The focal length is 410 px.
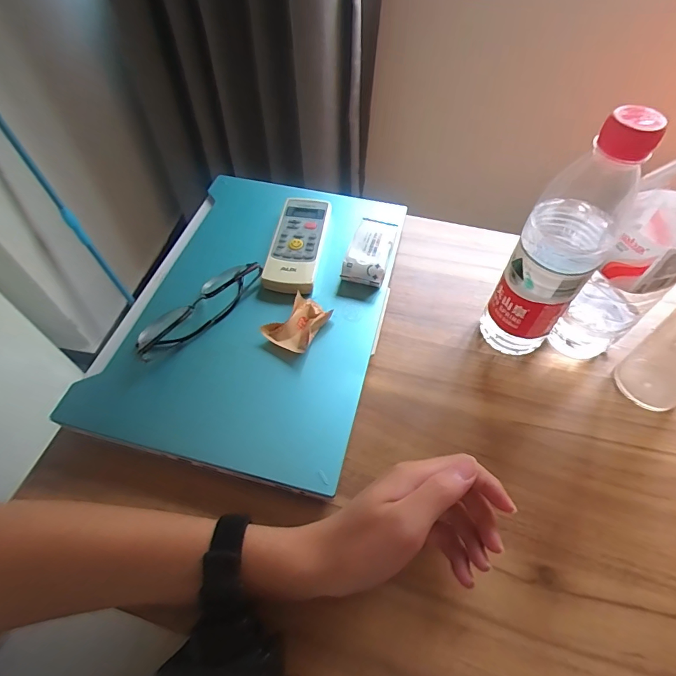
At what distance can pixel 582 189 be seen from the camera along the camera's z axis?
0.287 m

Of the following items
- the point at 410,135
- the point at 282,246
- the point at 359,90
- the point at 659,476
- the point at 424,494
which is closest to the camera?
the point at 424,494

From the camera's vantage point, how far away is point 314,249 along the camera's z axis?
1.437 feet

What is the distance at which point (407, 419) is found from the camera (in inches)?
14.82

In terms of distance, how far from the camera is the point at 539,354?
1.360 feet

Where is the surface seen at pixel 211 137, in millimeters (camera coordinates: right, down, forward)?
(-399, -634, 1280)

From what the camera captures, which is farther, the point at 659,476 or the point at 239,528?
the point at 659,476

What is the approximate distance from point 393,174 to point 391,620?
3.967 ft

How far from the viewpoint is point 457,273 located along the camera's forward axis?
48.2cm

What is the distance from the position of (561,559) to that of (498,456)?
8.5 cm

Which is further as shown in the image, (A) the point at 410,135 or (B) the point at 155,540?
(A) the point at 410,135

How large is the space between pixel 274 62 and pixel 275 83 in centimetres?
5.6

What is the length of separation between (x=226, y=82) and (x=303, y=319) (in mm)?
995

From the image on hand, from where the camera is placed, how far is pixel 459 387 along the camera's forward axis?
39.2 cm

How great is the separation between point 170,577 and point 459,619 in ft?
0.669

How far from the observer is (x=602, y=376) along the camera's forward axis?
39.8cm

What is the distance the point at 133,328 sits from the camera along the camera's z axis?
411 millimetres

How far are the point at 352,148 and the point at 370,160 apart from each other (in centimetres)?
9.8

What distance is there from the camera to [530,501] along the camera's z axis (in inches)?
13.20

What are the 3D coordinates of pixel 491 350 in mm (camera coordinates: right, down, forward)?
(157, 13, 416)

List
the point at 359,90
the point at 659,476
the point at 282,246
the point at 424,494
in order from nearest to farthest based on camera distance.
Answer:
the point at 424,494 < the point at 659,476 < the point at 282,246 < the point at 359,90

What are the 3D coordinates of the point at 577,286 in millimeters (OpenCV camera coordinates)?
(189, -41, 321)

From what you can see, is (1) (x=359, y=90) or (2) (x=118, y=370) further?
(1) (x=359, y=90)
